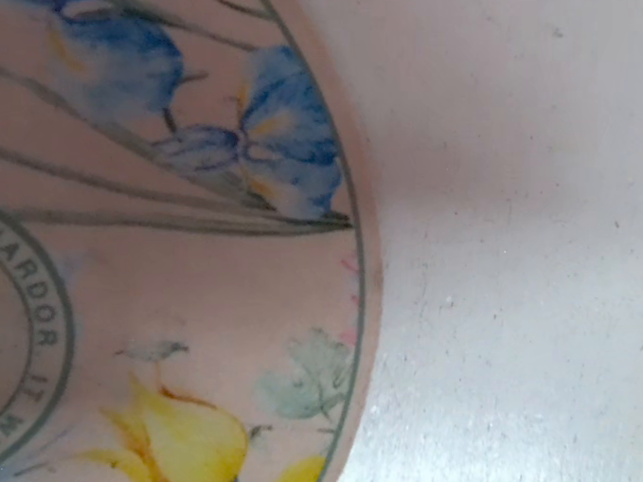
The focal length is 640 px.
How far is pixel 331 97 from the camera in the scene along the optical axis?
12.7cm

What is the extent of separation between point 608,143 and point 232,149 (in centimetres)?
8.3

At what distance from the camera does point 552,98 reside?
134 millimetres

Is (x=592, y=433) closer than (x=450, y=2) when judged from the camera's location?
No

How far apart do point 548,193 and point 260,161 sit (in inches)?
2.49

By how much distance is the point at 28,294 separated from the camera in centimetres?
12.6

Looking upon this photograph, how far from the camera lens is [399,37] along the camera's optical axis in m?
0.128

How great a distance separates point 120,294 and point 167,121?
0.031 meters

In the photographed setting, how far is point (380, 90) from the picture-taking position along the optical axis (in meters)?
0.129

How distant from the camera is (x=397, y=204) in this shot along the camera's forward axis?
0.133 meters

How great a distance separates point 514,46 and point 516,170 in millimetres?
25

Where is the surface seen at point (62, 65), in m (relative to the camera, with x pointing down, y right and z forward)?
(-0.028, -0.041, 0.121)

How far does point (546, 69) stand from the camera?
0.133 metres

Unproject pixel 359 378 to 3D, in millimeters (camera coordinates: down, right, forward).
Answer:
(27, 9, 138)

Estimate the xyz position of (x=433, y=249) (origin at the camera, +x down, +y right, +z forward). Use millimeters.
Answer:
(2, 25, 136)

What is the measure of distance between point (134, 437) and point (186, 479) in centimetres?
1.3

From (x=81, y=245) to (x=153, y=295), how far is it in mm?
14

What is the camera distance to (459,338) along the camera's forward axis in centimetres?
14.1

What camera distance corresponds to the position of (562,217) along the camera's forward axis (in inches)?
5.49
